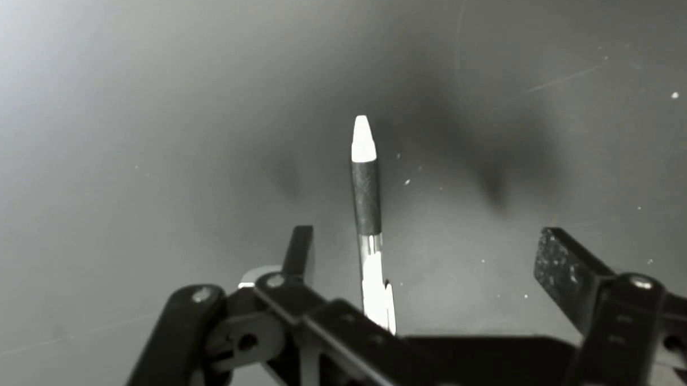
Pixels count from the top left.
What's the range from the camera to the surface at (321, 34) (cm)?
17.5
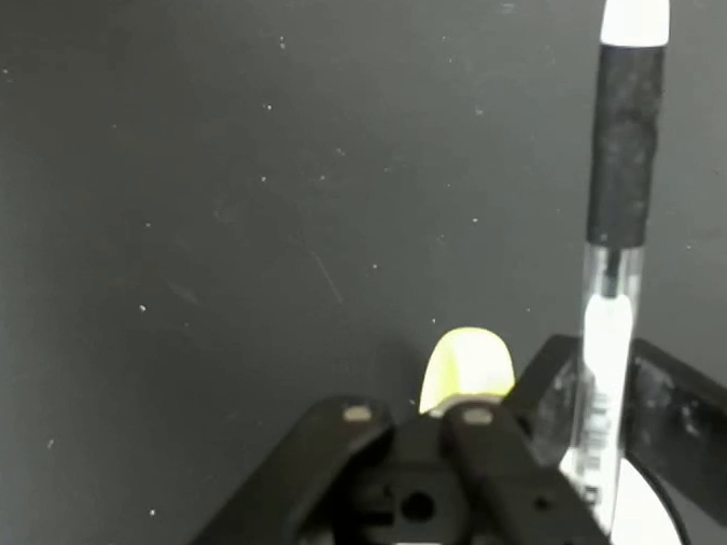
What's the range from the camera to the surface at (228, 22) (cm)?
35.6
